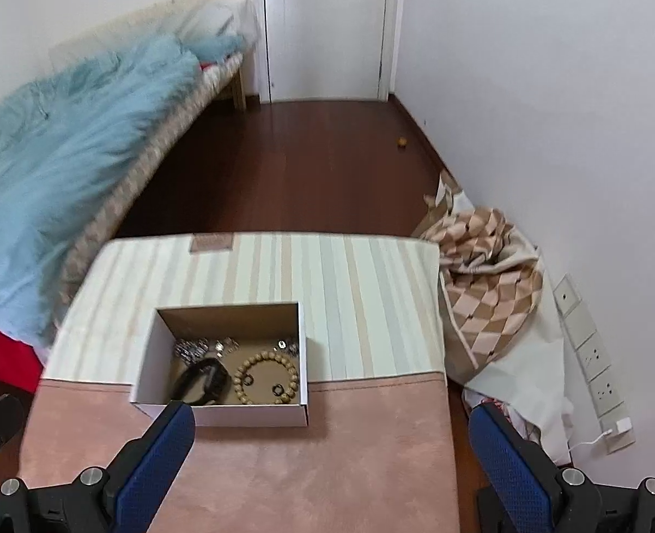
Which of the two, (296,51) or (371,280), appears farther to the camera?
(296,51)

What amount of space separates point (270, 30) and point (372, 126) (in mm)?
1005

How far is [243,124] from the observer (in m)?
1.986

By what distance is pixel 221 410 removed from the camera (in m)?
0.287

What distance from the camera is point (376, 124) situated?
6.471 ft

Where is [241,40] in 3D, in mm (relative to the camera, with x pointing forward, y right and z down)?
(1685, -520, -1413)

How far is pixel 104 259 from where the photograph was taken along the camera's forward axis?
51.7 centimetres

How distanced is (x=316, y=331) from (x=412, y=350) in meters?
0.124

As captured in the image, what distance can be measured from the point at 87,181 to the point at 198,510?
2.085 ft

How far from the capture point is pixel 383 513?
269 mm

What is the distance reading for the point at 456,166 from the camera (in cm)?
136.7

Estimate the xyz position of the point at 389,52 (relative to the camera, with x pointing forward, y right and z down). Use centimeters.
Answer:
(201.9, 42.5, -154.3)

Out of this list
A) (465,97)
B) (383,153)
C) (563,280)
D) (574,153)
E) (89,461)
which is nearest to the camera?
(89,461)

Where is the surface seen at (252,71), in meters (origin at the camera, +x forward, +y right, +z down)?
(2.082, -0.533, -1.410)

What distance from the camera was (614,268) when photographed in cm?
52.1

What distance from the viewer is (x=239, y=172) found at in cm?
155.1

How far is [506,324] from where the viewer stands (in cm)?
69.7

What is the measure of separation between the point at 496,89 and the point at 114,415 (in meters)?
1.312

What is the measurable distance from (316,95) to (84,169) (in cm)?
206.3

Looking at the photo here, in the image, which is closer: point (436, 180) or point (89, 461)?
point (89, 461)

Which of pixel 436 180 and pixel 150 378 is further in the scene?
pixel 436 180

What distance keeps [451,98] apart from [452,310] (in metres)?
1.060

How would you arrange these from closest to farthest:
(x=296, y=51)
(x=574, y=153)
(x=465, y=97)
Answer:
(x=574, y=153) < (x=465, y=97) < (x=296, y=51)
